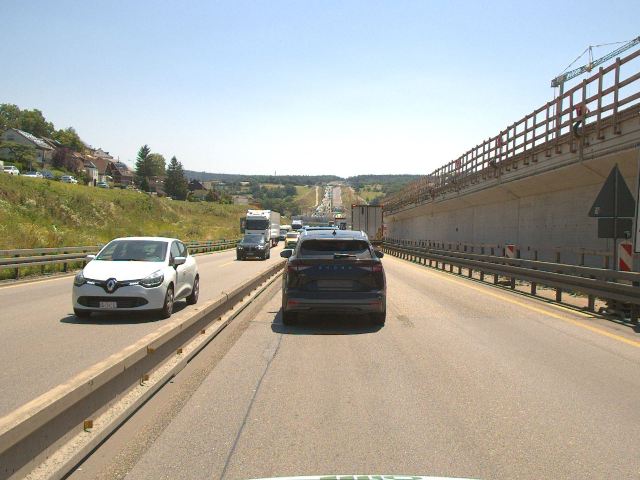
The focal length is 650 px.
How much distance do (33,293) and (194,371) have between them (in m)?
11.5

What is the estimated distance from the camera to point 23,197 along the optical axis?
4723cm

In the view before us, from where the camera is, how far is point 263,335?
1002cm

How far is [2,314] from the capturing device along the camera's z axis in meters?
12.5

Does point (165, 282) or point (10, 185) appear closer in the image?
point (165, 282)

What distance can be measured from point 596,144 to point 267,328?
14128 millimetres

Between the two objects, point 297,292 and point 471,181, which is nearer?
point 297,292

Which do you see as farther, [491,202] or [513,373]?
[491,202]

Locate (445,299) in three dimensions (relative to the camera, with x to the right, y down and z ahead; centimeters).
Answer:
(306, 139, 1569)

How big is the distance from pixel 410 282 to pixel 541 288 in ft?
14.0

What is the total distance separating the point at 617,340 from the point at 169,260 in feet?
27.4

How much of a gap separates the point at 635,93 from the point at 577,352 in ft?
37.2

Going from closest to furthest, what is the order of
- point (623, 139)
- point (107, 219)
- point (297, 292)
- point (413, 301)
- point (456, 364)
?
point (456, 364) < point (297, 292) < point (413, 301) < point (623, 139) < point (107, 219)

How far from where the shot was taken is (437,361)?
7.91 metres

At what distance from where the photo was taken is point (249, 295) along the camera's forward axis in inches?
591

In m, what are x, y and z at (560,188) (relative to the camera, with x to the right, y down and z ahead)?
(9.75, -1.99, 25.92)

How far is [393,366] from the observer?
7590 millimetres

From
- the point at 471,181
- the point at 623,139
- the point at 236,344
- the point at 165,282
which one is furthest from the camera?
the point at 471,181

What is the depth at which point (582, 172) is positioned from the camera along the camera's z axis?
22.1m

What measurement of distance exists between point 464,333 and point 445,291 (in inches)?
305

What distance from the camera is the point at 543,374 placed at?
7.24 metres

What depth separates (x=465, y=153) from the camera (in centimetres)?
3852

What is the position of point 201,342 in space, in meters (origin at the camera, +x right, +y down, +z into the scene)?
(-1.57, 1.29, 8.64)
